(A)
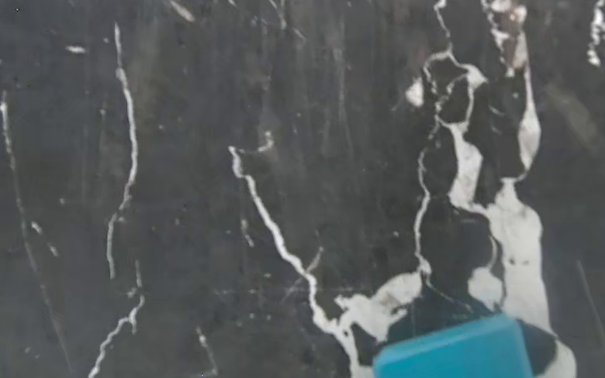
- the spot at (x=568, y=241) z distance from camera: 10.3 centimetres
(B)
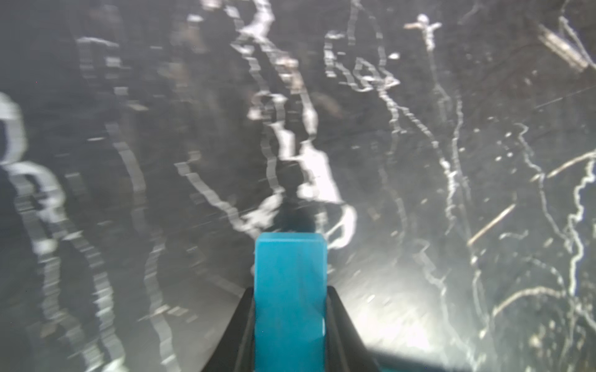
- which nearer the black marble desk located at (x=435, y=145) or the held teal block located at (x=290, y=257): the held teal block
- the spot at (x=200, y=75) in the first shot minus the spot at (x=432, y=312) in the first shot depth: 2.0 centimetres
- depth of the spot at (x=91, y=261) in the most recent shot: 10.4 centimetres
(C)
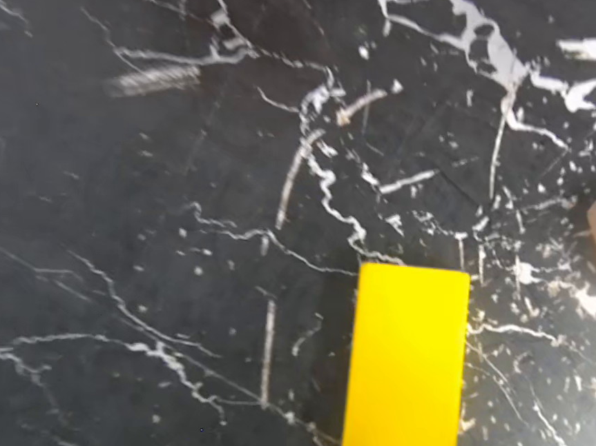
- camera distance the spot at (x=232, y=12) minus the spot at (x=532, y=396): 4.1 centimetres
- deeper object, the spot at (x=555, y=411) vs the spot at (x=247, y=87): the spot at (x=247, y=87)
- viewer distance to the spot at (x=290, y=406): 13.4 centimetres
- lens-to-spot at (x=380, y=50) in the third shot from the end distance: 11.9 centimetres
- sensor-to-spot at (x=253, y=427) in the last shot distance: 13.5 centimetres
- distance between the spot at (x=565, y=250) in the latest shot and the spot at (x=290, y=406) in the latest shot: 9.3 centimetres
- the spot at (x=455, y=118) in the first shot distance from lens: 11.2 centimetres
